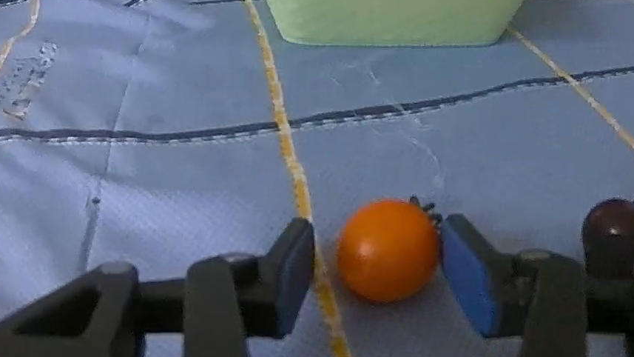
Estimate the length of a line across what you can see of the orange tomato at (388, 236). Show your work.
Actual size: about 3.0 cm
Edge pixels: (388, 198), (388, 304)
Size in the image = 304 - 198 = 106 px
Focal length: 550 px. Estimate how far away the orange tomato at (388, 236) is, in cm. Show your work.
Distance from the camera = focal length * actual size / size in the image = 550 * 3.0 / 106 = 15.6 cm
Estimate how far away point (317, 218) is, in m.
0.185
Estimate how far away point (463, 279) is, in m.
0.123
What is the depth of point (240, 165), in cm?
20.5
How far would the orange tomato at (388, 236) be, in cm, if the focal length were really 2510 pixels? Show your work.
Distance from the camera = focal length * actual size / size in the image = 2510 * 3.0 / 106 = 71.0 cm
